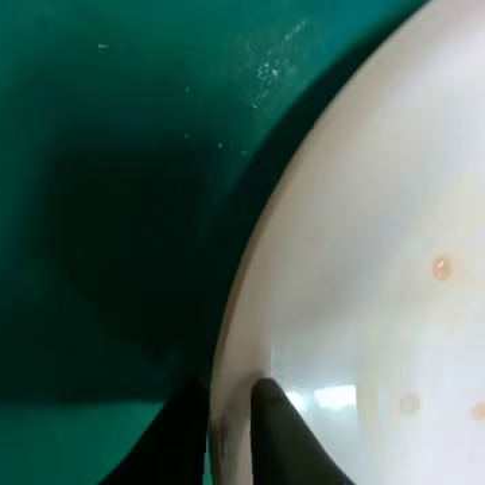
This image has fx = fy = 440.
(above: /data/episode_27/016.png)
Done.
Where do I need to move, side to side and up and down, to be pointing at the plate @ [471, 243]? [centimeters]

5.5 cm to the right, 2.9 cm up

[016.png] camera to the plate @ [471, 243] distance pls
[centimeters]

9.8 cm

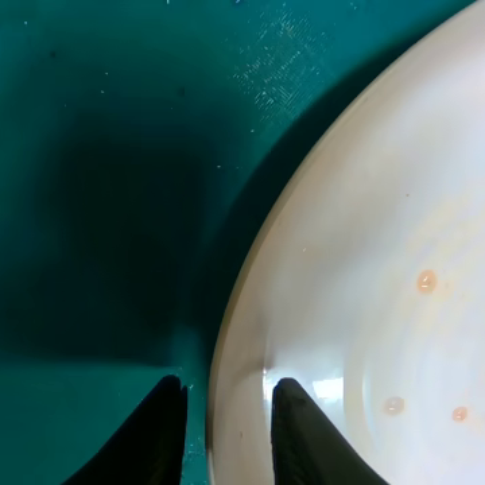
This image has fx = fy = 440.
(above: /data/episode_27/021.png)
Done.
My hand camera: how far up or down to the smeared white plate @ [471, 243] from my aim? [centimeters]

2.5 cm up

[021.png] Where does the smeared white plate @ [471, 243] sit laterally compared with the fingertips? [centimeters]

6.1 cm to the right

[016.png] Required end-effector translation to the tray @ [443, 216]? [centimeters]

4.8 cm to the right, 3.5 cm up, 1.8 cm forward

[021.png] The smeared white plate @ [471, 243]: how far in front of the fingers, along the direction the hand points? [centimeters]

2.7 cm

